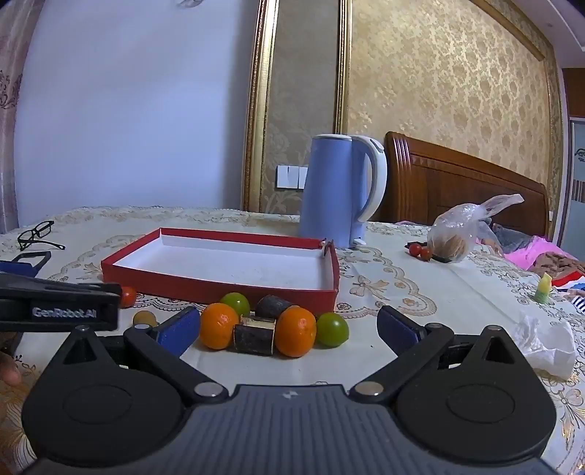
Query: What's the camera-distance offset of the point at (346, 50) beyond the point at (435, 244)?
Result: 17.2 inches.
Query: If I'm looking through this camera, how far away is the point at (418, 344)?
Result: 3.0 inches.
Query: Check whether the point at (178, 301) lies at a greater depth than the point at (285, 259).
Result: No.
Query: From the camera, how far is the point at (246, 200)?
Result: 41.5 inches.
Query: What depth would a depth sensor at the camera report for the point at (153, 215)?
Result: 28.0 inches.
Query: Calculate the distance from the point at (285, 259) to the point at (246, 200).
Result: 25.4 inches.
